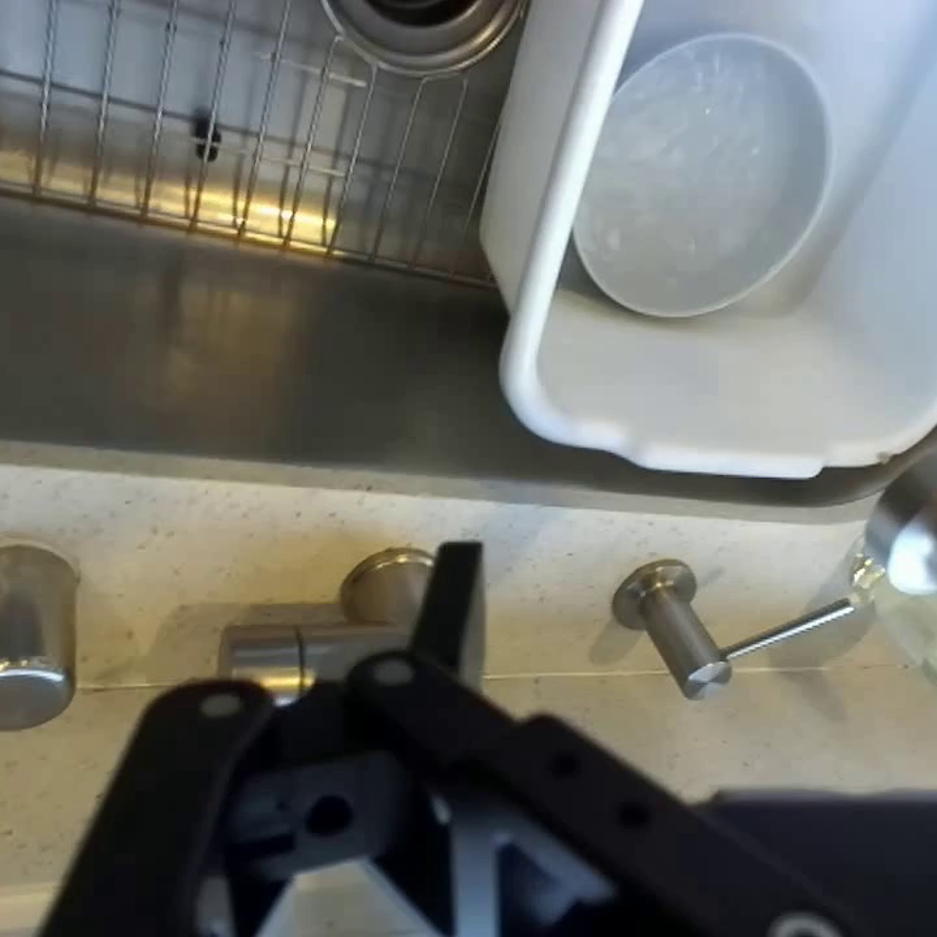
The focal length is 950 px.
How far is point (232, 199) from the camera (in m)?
0.575
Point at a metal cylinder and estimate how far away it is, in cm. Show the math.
Position in the image: (16, 577)
Edge pixels: (10, 728), (17, 540)
Apparent span = sqrt((17 - 10)**2 + (728 - 540)**2) = 188 px
Actual span ~ 7.5 cm
Distance = focal length * actual span / apparent span = 950 * 7.5 / 188 = 37.9 cm
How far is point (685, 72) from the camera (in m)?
0.543
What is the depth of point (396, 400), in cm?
51.7
